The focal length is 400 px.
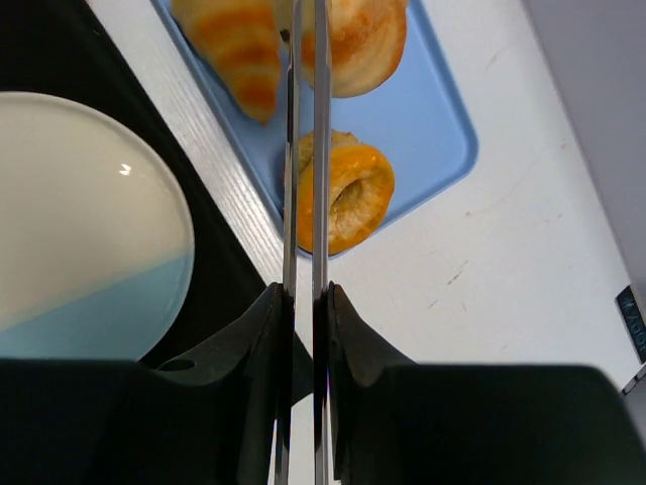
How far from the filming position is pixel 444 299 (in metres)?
0.41

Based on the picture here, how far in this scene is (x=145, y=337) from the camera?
0.29 meters

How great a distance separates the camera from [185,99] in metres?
0.31

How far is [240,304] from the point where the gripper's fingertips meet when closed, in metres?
0.18

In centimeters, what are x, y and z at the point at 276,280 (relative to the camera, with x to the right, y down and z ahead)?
(-4.1, 2.8, 34.4)

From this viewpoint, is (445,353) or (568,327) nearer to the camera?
(445,353)

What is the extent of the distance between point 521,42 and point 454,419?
0.50 m

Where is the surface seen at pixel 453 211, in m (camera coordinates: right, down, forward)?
(0.134, -0.038, 0.405)

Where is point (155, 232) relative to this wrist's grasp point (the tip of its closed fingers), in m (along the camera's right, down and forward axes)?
(-0.119, -0.028, 0.145)

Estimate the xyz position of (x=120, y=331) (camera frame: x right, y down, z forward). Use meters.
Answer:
(-0.150, 0.061, 0.290)

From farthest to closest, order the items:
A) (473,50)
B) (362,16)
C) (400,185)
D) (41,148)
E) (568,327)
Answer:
(568,327) → (473,50) → (400,185) → (41,148) → (362,16)

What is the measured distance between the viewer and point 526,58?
16.82 inches

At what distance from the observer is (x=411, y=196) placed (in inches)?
15.07

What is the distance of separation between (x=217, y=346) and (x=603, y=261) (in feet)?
1.79

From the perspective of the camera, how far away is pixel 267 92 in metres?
0.31

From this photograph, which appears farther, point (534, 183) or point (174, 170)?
point (534, 183)

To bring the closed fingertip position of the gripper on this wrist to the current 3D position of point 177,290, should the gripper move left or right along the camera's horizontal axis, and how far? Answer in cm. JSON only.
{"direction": "left", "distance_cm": 10.4}

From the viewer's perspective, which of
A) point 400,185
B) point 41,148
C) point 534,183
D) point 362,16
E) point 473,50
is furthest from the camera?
point 534,183

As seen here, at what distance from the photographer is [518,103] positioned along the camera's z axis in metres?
0.43

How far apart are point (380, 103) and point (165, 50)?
0.614 feet

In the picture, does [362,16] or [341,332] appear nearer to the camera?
[341,332]

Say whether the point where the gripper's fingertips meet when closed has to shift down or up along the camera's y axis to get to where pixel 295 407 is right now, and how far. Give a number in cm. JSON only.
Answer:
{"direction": "down", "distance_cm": 12.7}

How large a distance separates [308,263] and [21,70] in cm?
24.9

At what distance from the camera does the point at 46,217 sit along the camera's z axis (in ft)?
0.90

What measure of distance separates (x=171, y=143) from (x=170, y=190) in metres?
0.04

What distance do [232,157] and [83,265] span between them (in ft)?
0.45

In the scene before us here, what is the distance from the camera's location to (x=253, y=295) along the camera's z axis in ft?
1.06
